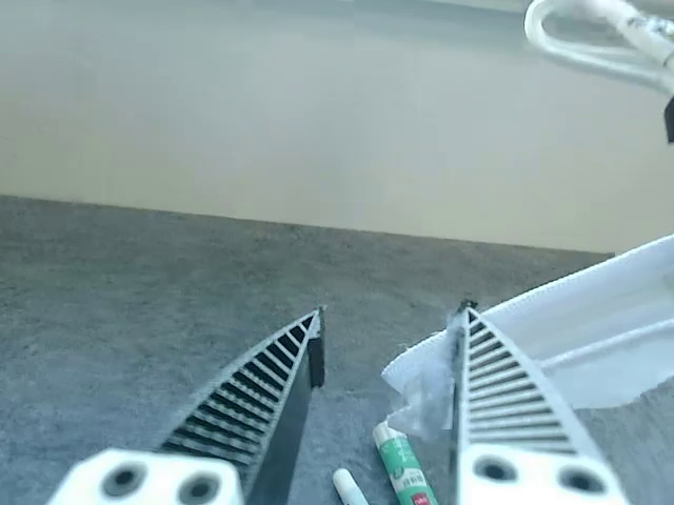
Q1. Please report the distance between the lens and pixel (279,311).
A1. 41 cm or so.

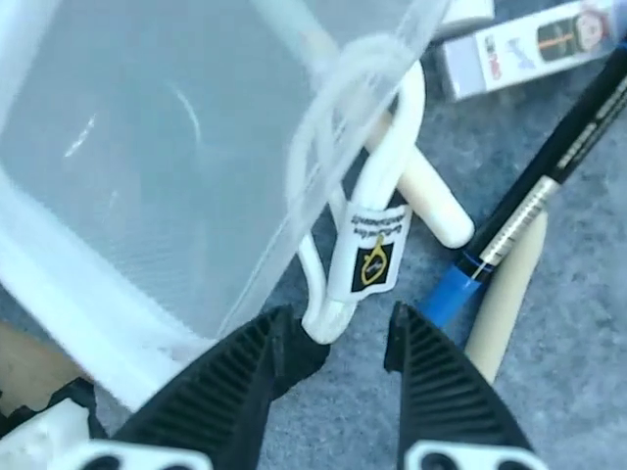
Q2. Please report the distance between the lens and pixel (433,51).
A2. 13 cm or so.

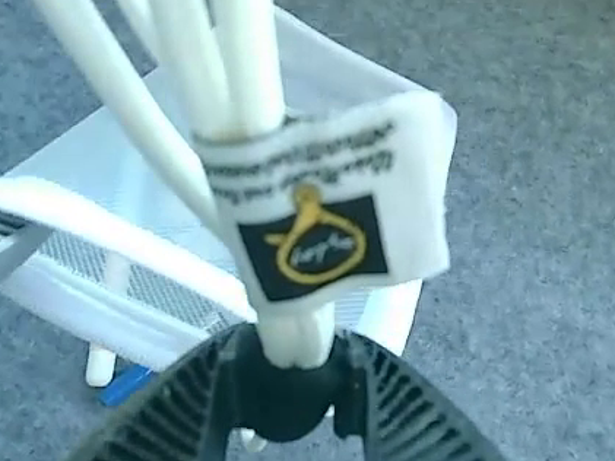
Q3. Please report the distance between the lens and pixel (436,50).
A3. 36 cm or so.

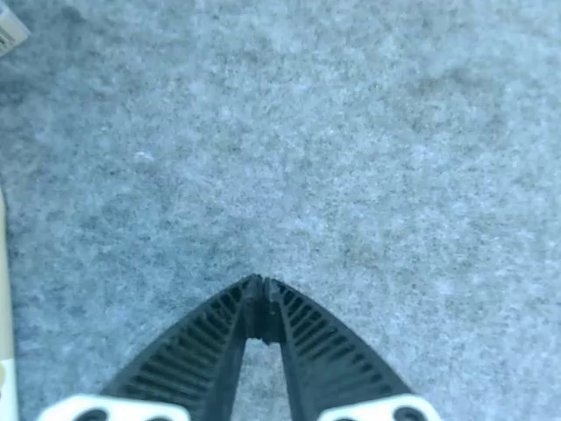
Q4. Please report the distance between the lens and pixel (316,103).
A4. 15 cm or so.

